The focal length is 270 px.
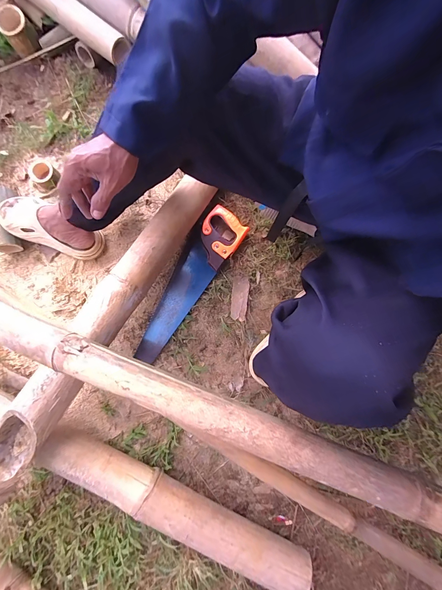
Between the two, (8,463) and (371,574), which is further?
(371,574)

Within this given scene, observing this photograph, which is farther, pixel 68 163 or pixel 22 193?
pixel 22 193

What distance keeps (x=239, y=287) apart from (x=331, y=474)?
0.436 m

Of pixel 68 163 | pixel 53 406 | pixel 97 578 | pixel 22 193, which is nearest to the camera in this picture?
pixel 68 163

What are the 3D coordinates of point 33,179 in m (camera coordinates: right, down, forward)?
(-0.511, -0.312, 0.733)

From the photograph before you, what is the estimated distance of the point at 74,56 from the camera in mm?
807

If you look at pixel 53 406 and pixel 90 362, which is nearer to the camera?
pixel 90 362

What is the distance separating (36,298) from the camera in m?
0.695

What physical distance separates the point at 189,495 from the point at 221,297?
17.44 inches

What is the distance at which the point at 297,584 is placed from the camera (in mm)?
510

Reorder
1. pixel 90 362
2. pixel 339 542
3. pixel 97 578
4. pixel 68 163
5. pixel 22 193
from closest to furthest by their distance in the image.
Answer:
pixel 68 163, pixel 90 362, pixel 97 578, pixel 339 542, pixel 22 193

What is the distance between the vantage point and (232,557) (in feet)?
1.706

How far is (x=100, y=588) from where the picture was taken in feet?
1.832

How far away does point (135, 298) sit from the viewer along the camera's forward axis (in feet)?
1.930

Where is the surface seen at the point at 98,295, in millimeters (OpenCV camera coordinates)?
(-257, 2, 567)

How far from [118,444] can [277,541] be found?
39.2cm

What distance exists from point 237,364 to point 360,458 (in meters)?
0.334

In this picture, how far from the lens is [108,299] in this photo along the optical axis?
0.560 m

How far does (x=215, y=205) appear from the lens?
0.734 metres

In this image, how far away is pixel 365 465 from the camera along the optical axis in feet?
1.254

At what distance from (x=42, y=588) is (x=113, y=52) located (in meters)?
1.226

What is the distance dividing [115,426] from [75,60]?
1037mm

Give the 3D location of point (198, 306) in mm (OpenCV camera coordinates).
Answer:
(-59, 30, 693)
